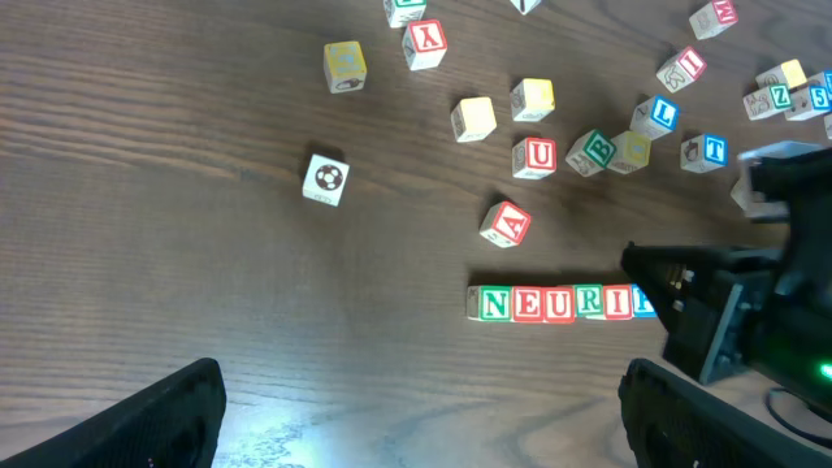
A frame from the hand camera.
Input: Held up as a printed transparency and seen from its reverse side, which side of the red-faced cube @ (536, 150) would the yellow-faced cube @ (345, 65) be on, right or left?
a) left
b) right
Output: b
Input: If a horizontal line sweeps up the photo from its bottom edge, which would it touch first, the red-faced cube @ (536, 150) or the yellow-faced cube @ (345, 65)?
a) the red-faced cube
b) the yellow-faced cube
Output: a
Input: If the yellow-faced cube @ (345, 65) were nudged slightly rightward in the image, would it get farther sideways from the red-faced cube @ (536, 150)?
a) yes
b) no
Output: b
